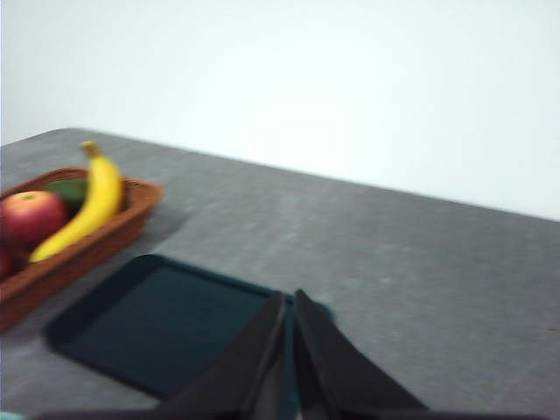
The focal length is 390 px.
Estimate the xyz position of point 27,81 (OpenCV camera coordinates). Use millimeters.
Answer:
(-619, -303, 943)

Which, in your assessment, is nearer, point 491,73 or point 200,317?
point 200,317

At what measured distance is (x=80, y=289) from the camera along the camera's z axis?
46.1 centimetres

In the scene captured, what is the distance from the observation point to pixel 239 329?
1.351 feet

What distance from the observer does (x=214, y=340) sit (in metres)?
0.397

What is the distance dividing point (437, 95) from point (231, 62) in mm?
368

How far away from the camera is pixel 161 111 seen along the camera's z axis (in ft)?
2.747

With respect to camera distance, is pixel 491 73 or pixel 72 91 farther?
pixel 72 91

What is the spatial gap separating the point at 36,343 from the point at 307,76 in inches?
21.60

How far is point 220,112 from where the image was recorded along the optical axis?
30.93 inches

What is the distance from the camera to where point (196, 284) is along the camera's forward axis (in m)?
0.471

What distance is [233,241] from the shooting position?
1.839 ft

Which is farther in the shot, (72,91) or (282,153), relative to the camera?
(72,91)

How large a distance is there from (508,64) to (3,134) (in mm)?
1186

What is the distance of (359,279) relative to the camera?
49.5cm

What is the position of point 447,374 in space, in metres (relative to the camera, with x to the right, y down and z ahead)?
(0.152, 0.157, 0.375)

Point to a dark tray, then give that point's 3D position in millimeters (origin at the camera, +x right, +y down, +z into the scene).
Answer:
(161,320), at (-133, 118, 419)

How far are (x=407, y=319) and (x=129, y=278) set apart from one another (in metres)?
0.327
